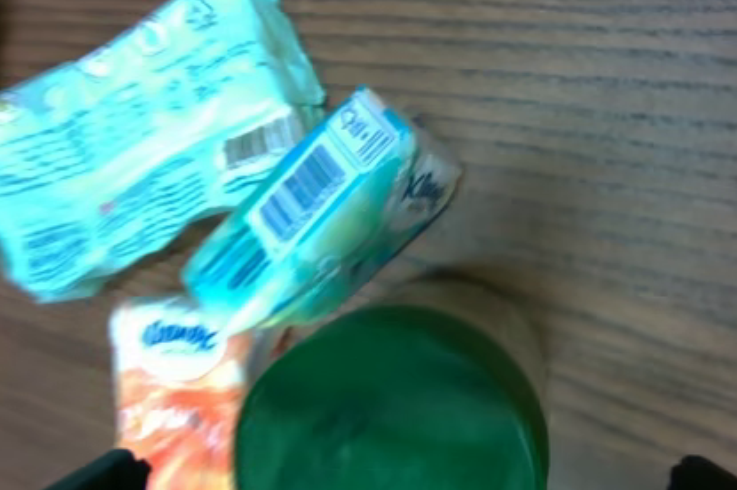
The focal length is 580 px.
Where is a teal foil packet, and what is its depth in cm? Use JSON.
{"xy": [132, 142], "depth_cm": 18.6}
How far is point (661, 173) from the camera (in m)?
0.178
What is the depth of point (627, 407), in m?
0.186
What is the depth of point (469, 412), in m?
0.109
